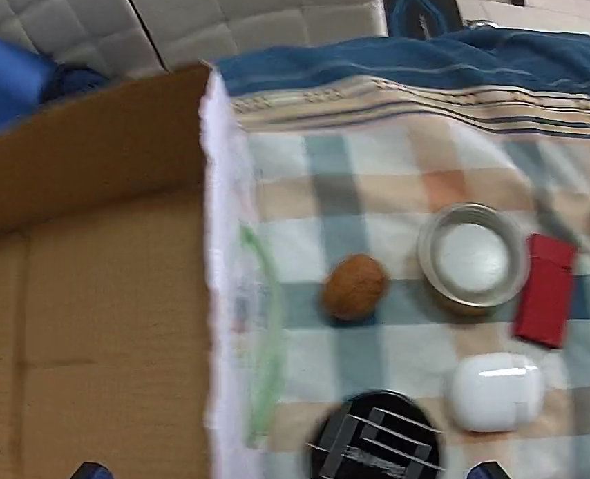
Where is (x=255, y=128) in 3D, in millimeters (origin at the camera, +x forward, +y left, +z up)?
(289, 26, 78)

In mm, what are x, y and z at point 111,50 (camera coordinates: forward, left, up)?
(728, 346, 393)

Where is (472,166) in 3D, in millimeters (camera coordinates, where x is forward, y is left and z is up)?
(258, -113, 52)

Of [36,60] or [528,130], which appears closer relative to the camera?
[528,130]

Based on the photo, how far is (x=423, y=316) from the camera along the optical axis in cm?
23.2

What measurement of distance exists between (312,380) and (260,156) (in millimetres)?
148

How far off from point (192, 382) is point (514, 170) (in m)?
0.24

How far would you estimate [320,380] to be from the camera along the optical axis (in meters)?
0.23

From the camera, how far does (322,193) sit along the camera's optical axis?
10.52 inches

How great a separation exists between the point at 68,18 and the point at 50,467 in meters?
0.77

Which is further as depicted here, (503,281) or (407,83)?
(407,83)

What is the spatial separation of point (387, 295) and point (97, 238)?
20.4cm

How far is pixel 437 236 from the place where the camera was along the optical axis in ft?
0.81

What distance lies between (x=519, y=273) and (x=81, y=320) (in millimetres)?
285

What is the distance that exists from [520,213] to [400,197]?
78mm

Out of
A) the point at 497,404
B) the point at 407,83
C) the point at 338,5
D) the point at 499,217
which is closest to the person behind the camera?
the point at 497,404

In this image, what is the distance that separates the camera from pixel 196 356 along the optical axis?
9.62 inches

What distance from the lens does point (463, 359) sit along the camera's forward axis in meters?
0.22

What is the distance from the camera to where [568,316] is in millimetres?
218

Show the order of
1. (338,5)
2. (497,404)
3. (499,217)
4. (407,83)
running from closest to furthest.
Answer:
(497,404) → (499,217) → (407,83) → (338,5)

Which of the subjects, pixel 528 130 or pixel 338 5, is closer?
pixel 528 130

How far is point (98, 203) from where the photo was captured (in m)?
0.28

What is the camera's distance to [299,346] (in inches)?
9.26
